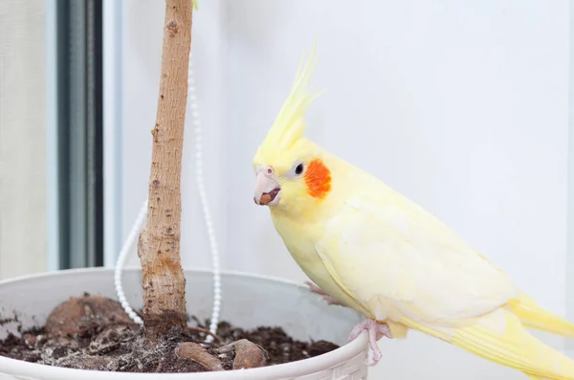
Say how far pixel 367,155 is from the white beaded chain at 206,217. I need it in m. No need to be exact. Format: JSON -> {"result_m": 0.12}
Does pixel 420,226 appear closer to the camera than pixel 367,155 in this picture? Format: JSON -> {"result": true}
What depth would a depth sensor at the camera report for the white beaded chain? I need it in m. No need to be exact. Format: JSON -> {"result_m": 0.49}
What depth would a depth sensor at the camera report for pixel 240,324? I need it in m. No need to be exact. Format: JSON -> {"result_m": 0.47}
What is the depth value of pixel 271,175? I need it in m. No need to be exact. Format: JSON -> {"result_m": 0.42}
